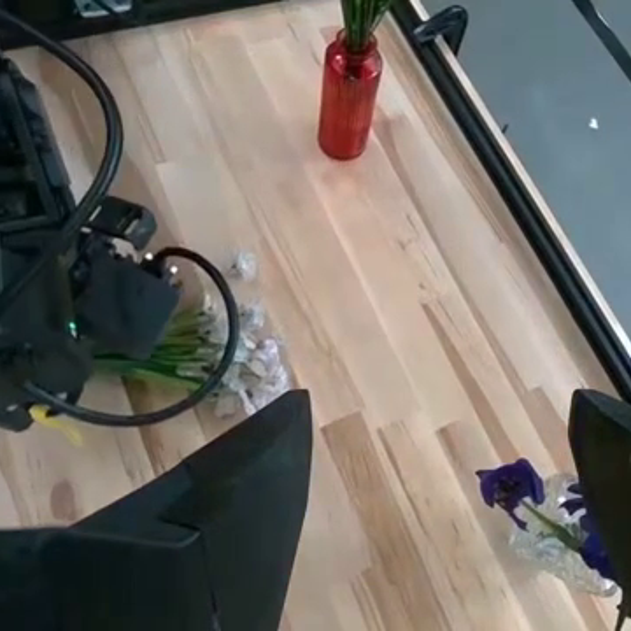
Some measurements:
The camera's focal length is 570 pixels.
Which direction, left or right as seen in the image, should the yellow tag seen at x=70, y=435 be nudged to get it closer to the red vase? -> Right
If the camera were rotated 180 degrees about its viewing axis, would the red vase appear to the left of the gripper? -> No
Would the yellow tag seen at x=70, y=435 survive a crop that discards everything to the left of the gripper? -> No
